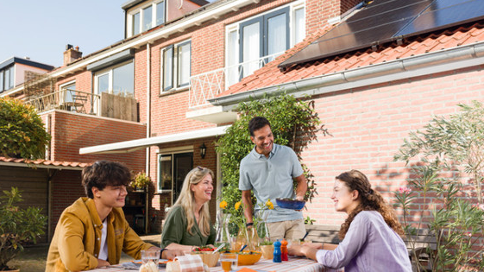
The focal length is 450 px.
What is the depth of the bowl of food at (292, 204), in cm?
363.1
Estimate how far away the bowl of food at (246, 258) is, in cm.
286.1
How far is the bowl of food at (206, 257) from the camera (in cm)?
273.4
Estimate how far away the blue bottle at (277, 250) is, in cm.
302.0
